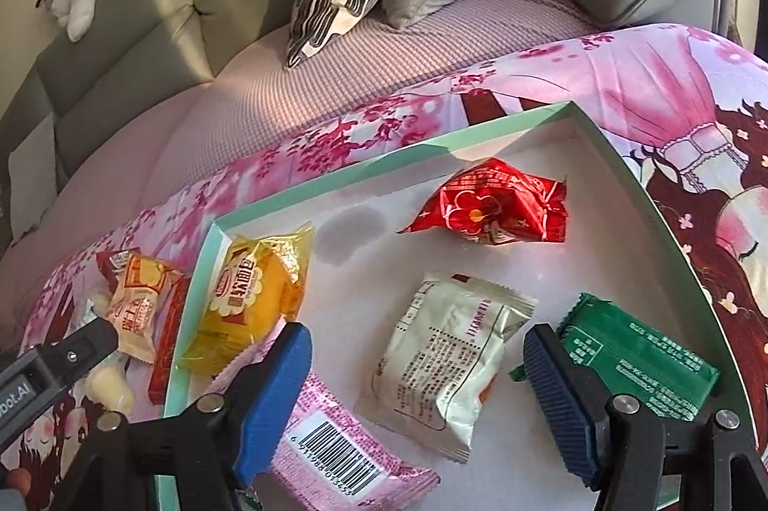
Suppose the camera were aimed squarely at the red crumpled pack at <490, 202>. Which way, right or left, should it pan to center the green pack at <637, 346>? right
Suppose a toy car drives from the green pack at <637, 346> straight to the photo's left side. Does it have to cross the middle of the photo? yes
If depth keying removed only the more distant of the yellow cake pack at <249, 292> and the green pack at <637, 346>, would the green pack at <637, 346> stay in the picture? yes
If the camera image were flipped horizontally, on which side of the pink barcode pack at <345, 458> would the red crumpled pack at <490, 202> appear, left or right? left
